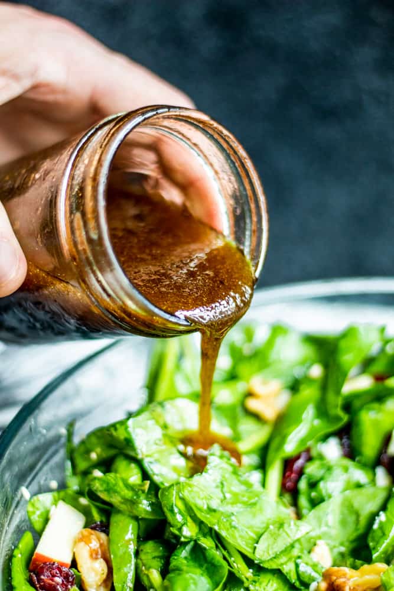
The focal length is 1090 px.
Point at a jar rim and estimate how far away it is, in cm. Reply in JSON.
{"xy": [101, 192], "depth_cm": 28.3}
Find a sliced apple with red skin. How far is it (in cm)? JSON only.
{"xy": [58, 536], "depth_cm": 32.4}
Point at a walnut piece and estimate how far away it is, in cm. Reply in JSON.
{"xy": [266, 398], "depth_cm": 38.1}
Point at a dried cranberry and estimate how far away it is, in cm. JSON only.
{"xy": [295, 470], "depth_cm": 35.9}
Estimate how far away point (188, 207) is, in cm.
33.8
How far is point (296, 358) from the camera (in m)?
0.398
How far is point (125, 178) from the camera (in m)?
0.340
